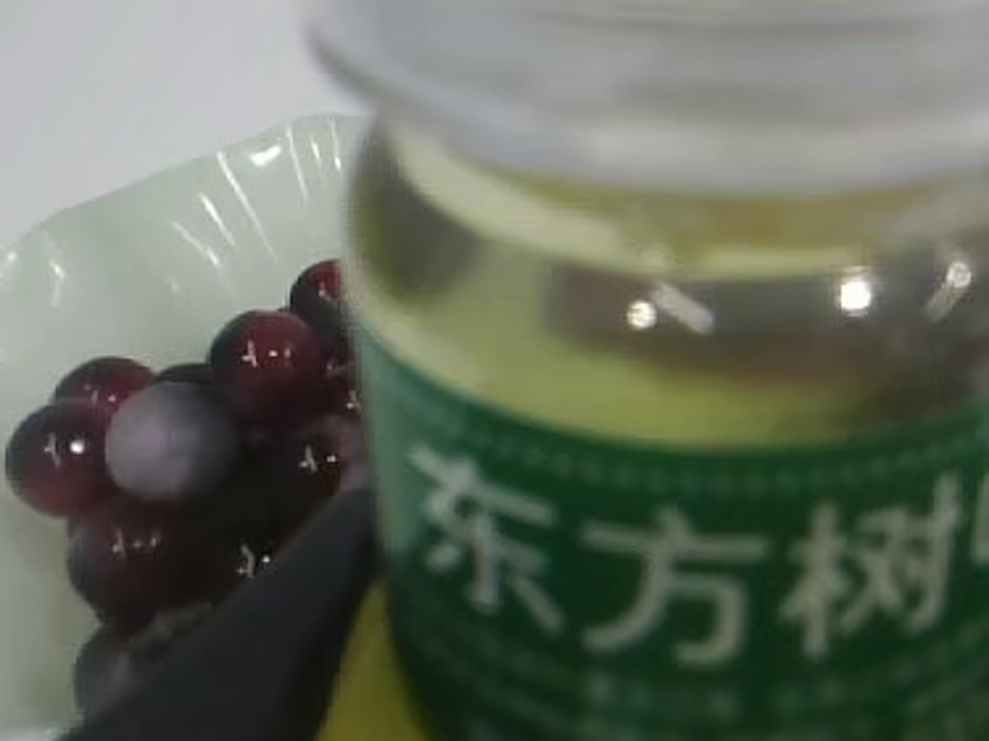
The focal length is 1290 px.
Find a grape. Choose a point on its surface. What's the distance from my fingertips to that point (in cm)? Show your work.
Where the fingertips would meet: pixel (703, 584), depth ≈ 12.0 cm
Grape: pixel (54, 457), depth ≈ 20.4 cm
Forward = object depth − fingertip depth = 20.4 − 12.0 = 8.4 cm
Right of the fingertips ≈ -10.0 cm
Down from the fingertips ≈ 0.2 cm
Total distance = √(forward² + right² + down²) = √(8.4² + (-10.0)² + 0.2²) = 13.1 cm
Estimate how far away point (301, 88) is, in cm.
46.8
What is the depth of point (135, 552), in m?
0.202
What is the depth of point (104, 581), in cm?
20.3
